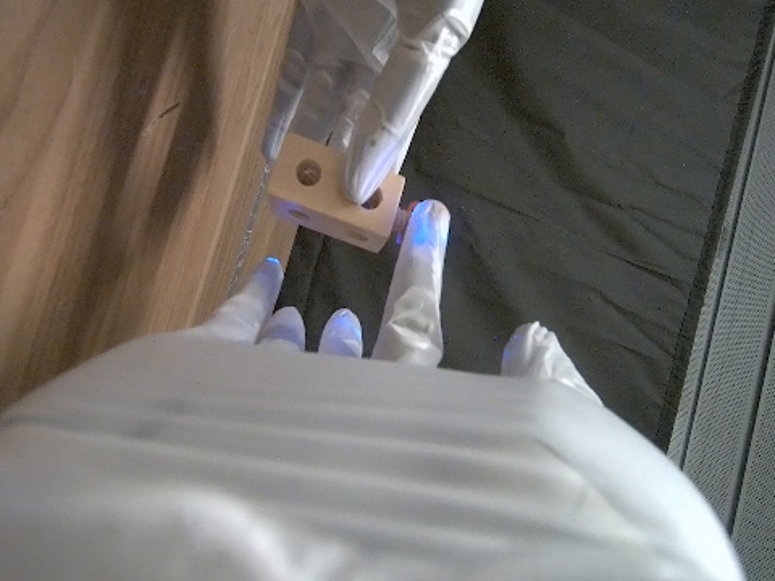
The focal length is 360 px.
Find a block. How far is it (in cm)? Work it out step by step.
Pixel: (338, 192)
Endpoints: (271, 169), (394, 218)
Apparent size = sqrt((394 - 271)**2 + (218 - 169)**2) = 132 px
True size ~ 5.5 cm
Depth = focal length * true size / apparent size = 360 * 5.5 / 132 = 15.0 cm
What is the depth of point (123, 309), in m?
0.217
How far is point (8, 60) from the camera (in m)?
0.119
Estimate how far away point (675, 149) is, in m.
0.739
